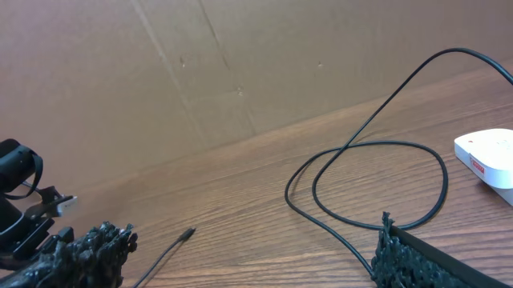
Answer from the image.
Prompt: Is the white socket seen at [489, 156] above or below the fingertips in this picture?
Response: above

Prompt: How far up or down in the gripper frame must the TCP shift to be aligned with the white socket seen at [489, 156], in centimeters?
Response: down 4.8

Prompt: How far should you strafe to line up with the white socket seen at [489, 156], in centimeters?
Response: right 23.5

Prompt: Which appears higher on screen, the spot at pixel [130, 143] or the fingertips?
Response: the spot at pixel [130, 143]

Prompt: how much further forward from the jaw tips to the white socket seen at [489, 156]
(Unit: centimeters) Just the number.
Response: 15.9

